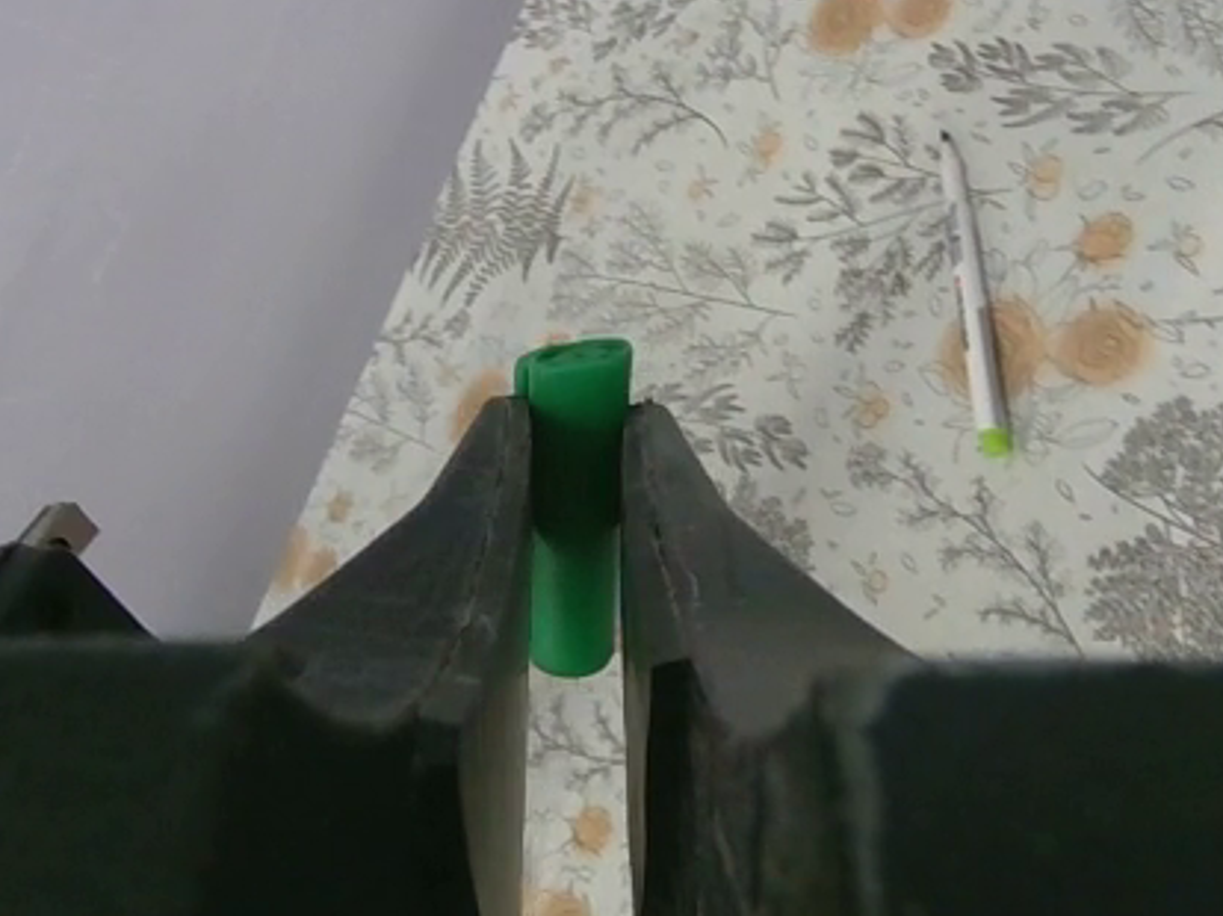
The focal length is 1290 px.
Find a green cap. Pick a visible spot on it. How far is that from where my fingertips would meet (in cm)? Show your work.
Where the fingertips would meet: pixel (580, 427), depth: about 14.9 cm
Green cap: pixel (574, 412), depth: about 13.4 cm
Ahead = object depth - fingertip depth = 13.4 - 14.9 = -1.5 cm
Right of the fingertips: about 0.0 cm
Down from the fingertips: about -0.3 cm
Straight-line distance = sqrt(ahead^2 + right^2 + down^2) = sqrt((-1.5)^2 + 0.0^2 + (-0.3)^2) = 1.5 cm
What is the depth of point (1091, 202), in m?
0.458
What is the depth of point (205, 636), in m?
0.778
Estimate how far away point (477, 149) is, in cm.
74.4
